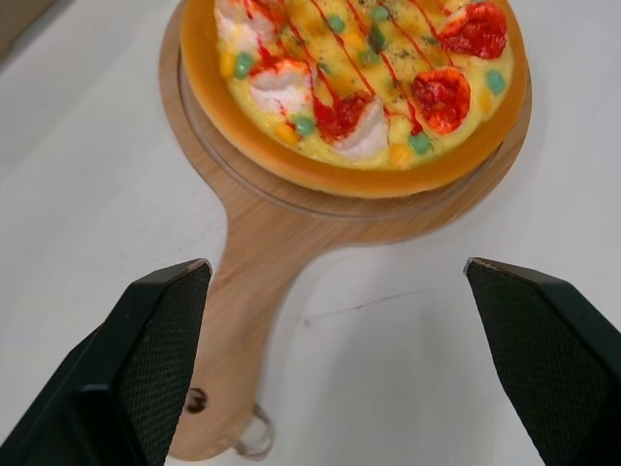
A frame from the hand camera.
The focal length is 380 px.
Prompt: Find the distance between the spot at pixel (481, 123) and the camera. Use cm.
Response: 17.4 cm

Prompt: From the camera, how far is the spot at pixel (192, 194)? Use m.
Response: 0.183 m

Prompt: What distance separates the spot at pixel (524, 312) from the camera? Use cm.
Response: 7.8 cm

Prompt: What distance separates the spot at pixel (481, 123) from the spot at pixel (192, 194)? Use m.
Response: 0.140 m

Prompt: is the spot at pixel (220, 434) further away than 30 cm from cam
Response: no

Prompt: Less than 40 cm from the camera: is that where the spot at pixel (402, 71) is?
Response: yes

